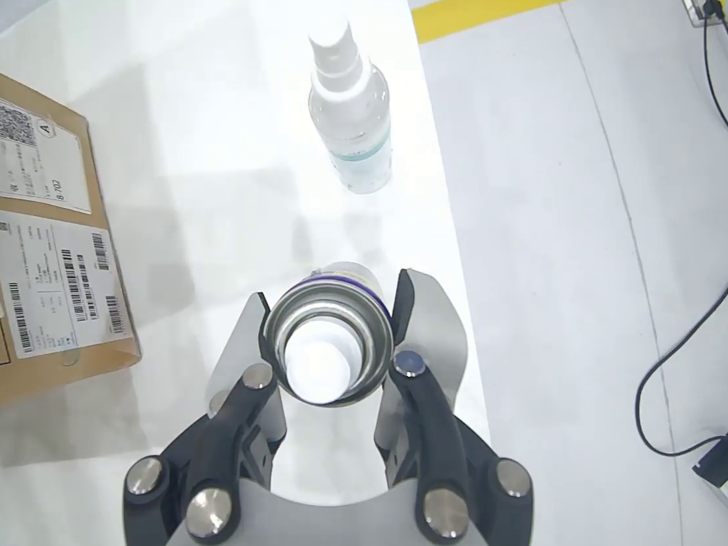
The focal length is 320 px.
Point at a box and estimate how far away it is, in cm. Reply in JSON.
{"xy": [28, 301], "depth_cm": 20.8}
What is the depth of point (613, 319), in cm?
71.1
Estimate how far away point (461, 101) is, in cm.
74.6
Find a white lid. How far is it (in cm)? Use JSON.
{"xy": [339, 62], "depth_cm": 11.4}
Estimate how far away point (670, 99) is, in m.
0.66
